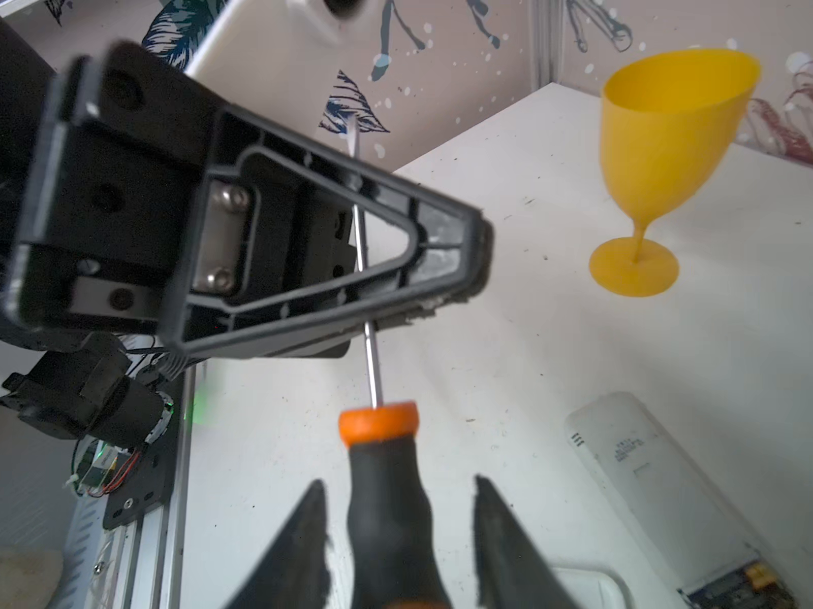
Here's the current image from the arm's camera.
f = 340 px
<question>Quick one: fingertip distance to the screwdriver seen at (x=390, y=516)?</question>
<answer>1.1 in.</answer>
